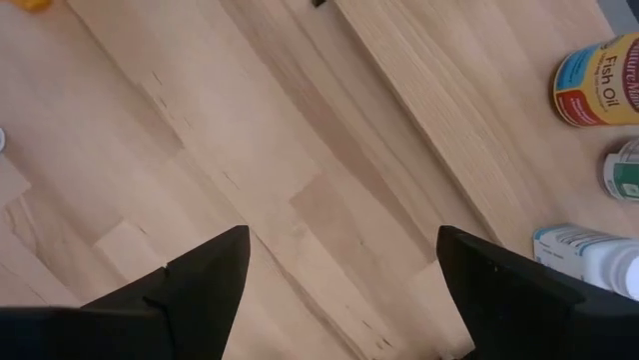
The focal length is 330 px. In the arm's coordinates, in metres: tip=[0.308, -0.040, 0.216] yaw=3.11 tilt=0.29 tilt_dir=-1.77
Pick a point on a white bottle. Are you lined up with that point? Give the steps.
White bottle: pixel (589, 254)
Where the gripper would land: (317, 183)
Gap right in the picture ≈ 0.213 m
Gap up in the picture ≈ -0.049 m
Picture right, in the arm's axes = (cos(yaw), sin(yaw)) = (cos(3.11), sin(3.11)) = (-1.000, 0.032)
Picture up, in the arm's axes = (-sin(yaw), cos(yaw)) = (-0.032, -1.000)
Move = gap right × picture right + gap up × picture up = 0.213 × (-1.000, 0.032) + (-0.049) × (-0.032, -1.000) = (-0.211, 0.056) m
Target = tip + move = (0.308, -0.040) + (-0.211, 0.056) = (0.097, 0.016) m
Length of the move = √((-0.211)² + 0.056²) = 0.218 m
Lined up (within 0.02 m)? 0.218 ≥ 0.02, so no
